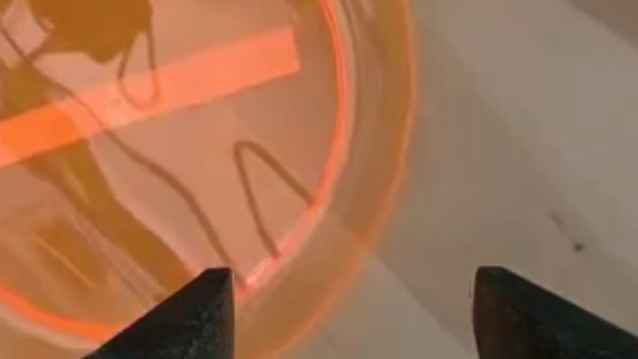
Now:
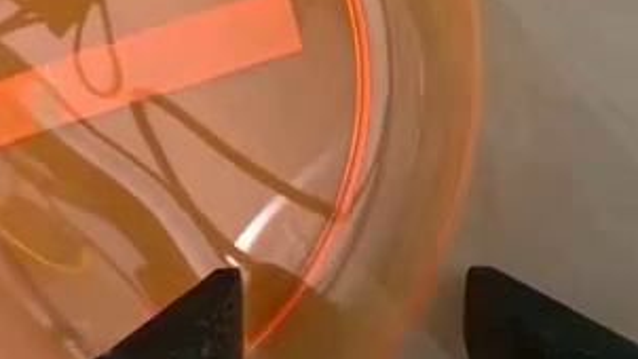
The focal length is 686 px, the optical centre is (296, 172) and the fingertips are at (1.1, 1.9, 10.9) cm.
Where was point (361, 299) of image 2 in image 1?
[335, 245]
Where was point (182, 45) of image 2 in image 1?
[211, 67]
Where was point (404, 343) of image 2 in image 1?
[367, 272]
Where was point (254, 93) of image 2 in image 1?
[261, 104]
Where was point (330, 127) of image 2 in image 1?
[315, 127]
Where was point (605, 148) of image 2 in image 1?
[504, 140]
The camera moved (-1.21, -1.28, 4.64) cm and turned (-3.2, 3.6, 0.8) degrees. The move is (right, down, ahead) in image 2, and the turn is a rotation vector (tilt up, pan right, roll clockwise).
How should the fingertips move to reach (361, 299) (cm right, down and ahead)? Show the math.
Same point in image 1: (335, 245)
Lens distortion: small
Corrected for the turn = (335, 245) rotated by (3.2, -3.6, -0.8) degrees = (293, 206)
Parallax in y = 206 - 299 = -93 px
Pixels from centre = 206 - 172 = 34 px
Depth = (focal length × move down - pixels from centre × move ahead) / parallax = (686 × (-1.28) - 34 × 4.64) / (-93) = (-878.08 - 157.76) / (-93) = -1035.84 / (-93) = 11.1 cm
Right of the camera = (x - centre x) × depth / focal length = (361 - 296) × 11.1 / 686 = 1.1 cm
Down from the camera = (y - centre y) × depth / focal length = (299 - 172) × 11.1 / 686 = 2.1 cm
Offset = (right, down, depth) - fingertips = (1.1, 2.1, 11.1) - (1.1, 1.9, 10.9) = (0.0, 0.2, 0.2) cm
Would closing now pinch that exact spot? yes
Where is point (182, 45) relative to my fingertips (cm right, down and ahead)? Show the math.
Same point in image 1: (211, 67)
Lens distortion: small
Corrected for the turn = (211, 67) rotated by (3.2, -3.6, -0.8) degrees = (164, 28)
Parallax in x = 164 - 182 = -18 px
Pixels from centre = 164 - 296 = -132 px
Depth = (focal length × move right - pixels from centre × move ahead) / parallax = (686 × (-1.21) - (-132) × 4.64) / (-18) = (-830.06 - (-612.48)) / (-18) = -217.58 / (-18) = 12.1 cm
Right of the camera = (x - centre x) × depth / focal length = (182 - 296) × 12.1 / 686 = -2.0 cm
Down from the camera = (y - centre y) × depth / focal length = (45 - 172) × 12.1 / 686 = -2.2 cm
Offset = (right, down, depth) - fingertips = (-2.0, -2.2, 12.1) - (1.1, 1.9, 10.9) = (-3.1, -4.1, 1.2) cm
Would closing now pinch that exact spot? no
